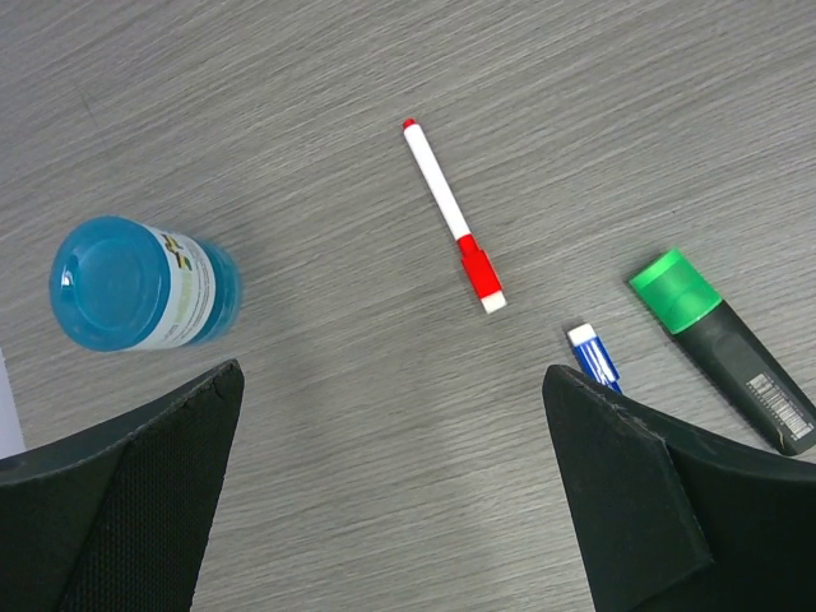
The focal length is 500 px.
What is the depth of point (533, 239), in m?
0.26
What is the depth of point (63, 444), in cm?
8.7
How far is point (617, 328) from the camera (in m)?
0.25
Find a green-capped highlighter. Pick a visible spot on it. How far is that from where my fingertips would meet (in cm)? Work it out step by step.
Where the fingertips would meet: at (397, 370), depth: about 14.9 cm
Green-capped highlighter: at (712, 334), depth: about 22.5 cm
Ahead = object depth - fingertip depth = 22.5 - 14.9 = 7.6 cm
Right of the fingertips: about 14.0 cm
Down from the fingertips: about -0.7 cm
Total distance = sqrt(ahead^2 + right^2 + down^2) = sqrt(7.6^2 + 14.0^2 + (-0.7)^2) = 15.9 cm
